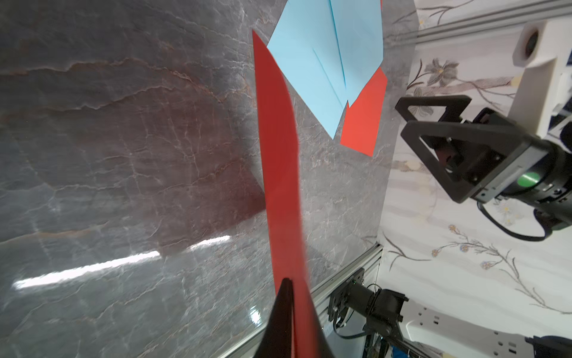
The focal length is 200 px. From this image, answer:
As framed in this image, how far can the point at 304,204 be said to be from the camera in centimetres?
33.6

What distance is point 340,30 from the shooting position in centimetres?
32.4

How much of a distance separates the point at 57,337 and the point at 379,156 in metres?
0.646

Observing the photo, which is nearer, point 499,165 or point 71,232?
point 71,232

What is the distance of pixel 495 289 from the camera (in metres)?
0.604

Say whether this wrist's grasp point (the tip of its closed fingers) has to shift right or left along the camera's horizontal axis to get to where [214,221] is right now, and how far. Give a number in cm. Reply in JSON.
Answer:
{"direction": "left", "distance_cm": 8.1}

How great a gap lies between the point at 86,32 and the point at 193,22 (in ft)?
0.237

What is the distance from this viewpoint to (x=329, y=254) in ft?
1.473

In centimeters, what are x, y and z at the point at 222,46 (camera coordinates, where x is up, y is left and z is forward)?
(11.5, 6.4, 18.7)

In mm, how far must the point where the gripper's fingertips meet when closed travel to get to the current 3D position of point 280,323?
28

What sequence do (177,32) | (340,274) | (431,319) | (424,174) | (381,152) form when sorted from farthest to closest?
(424,174)
(381,152)
(340,274)
(431,319)
(177,32)

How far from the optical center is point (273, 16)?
223 millimetres

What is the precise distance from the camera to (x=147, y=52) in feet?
0.478

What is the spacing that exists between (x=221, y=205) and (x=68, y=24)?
15.8 cm

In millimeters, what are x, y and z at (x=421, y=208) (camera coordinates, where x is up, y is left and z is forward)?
(-105, -469, 718)

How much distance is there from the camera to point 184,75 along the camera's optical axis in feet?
0.546

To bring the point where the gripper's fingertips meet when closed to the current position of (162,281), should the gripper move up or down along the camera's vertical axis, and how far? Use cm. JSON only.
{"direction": "down", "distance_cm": 3.9}

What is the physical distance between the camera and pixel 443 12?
1.966 feet

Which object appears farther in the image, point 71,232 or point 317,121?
point 317,121

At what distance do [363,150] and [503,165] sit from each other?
0.337 m

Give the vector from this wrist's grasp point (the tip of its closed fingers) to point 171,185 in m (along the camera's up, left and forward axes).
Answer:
(0.044, 0.105, 0.079)

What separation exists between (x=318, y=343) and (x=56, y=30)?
0.196 m

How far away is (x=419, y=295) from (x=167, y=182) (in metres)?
0.893

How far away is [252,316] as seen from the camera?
0.940ft

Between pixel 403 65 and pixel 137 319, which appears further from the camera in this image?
pixel 403 65

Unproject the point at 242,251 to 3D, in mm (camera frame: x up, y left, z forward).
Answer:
(-87, 61, 250)

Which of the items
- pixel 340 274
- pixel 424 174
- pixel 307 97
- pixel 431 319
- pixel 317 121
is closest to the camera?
pixel 307 97
